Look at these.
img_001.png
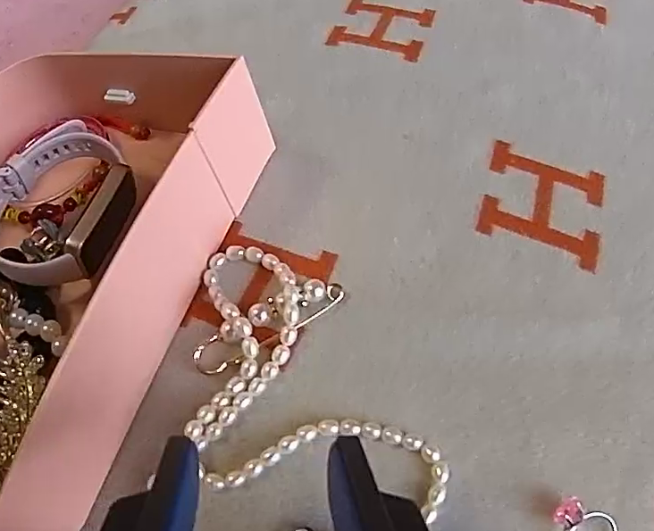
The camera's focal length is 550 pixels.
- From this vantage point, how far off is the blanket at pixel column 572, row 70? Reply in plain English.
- It's roughly 21.9 cm from the lens.
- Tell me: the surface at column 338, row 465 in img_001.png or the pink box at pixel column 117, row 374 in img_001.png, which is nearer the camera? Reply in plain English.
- The surface at column 338, row 465 in img_001.png is nearer the lens.
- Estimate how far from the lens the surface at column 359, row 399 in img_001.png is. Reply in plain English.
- Roughly 16.3 cm from the viewpoint.
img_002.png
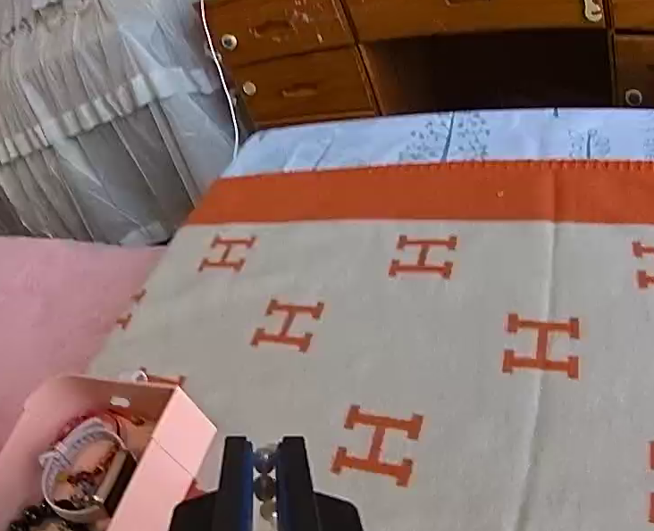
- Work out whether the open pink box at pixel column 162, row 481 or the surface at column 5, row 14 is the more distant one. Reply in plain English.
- The surface at column 5, row 14 sits farther back.
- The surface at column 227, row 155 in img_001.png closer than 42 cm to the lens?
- yes
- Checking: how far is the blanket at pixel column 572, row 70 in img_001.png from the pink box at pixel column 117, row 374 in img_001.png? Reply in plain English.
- Roughly 22.3 cm in a straight line.
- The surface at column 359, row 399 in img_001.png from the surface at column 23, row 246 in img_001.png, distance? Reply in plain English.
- Just about 14.3 cm.
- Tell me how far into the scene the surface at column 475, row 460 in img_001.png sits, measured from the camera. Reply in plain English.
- I'd estimate 14.8 cm.
